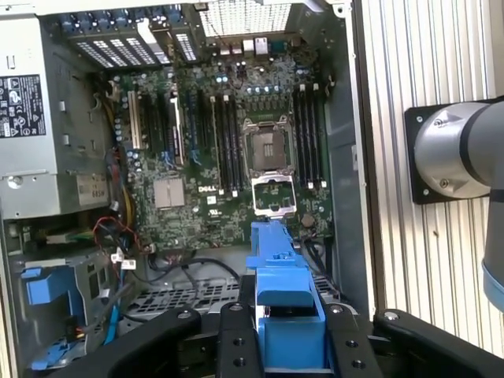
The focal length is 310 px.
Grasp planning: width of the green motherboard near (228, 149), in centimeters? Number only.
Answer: 30.8
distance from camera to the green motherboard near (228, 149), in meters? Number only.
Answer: 0.483
